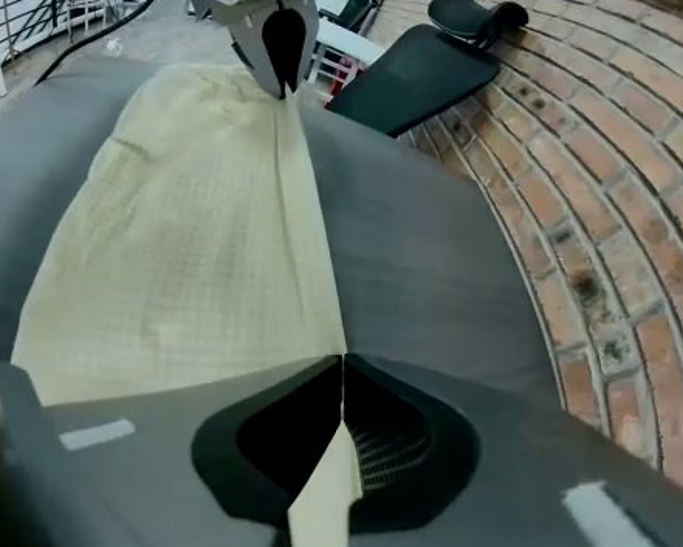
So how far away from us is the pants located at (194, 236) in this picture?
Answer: 145 millimetres
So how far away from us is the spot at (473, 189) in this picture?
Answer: 408 millimetres
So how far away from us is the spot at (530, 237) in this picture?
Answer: 330 millimetres
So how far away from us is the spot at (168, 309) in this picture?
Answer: 136 millimetres
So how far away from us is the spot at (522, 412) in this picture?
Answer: 204 millimetres
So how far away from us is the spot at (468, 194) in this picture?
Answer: 384 millimetres
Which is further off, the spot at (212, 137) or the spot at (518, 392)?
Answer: the spot at (518, 392)
